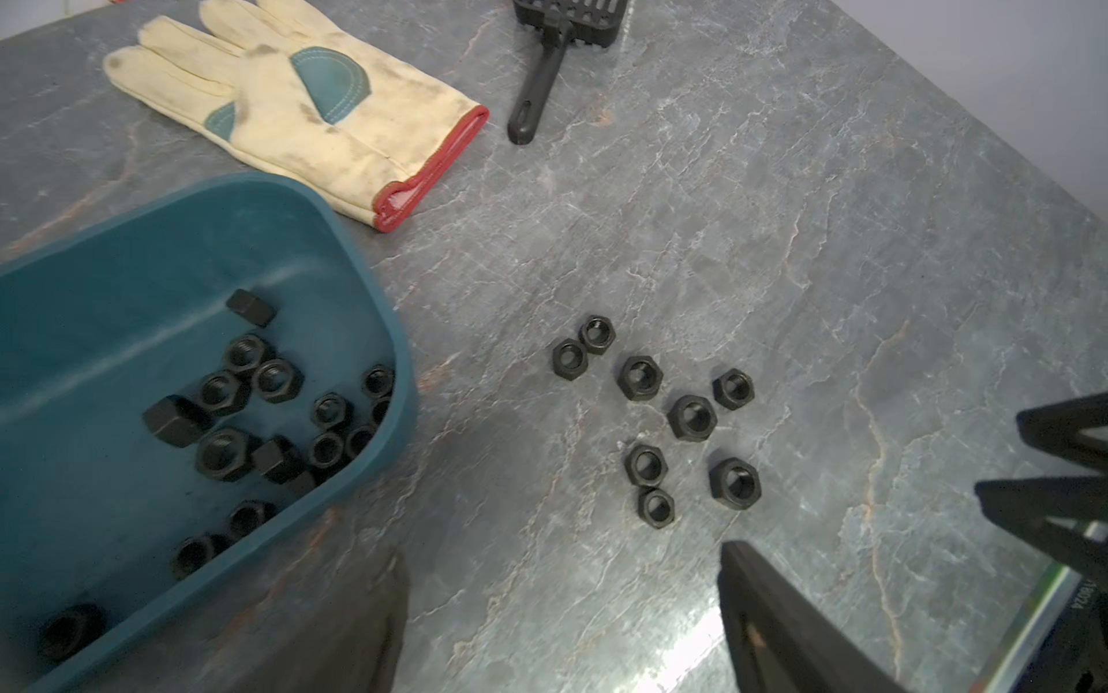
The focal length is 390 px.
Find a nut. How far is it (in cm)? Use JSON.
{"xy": [733, 477], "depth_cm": 22.6}
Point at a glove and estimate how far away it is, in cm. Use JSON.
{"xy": [313, 107], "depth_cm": 27.7}
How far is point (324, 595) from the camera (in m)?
0.195
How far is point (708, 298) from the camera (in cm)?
27.1
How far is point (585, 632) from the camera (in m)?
0.198
